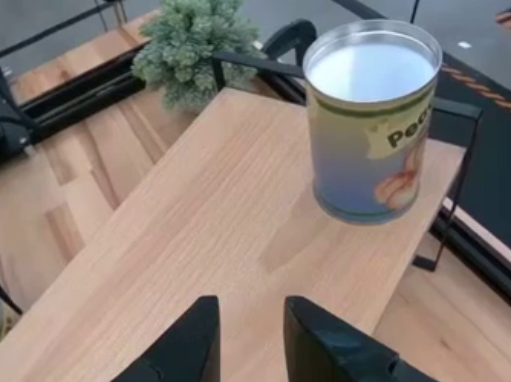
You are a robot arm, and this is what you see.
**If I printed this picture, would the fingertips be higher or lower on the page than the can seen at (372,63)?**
The fingertips are lower in the picture.

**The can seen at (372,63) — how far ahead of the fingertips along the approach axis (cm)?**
Roughly 17 centimeters.

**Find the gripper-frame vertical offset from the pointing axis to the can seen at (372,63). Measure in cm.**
The can seen at (372,63) is 5 centimeters up.

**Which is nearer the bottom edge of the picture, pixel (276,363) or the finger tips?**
Pixel (276,363) is closer to the bottom edge than the finger tips.

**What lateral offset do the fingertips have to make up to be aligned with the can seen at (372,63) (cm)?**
7 centimeters to the right, more or less.

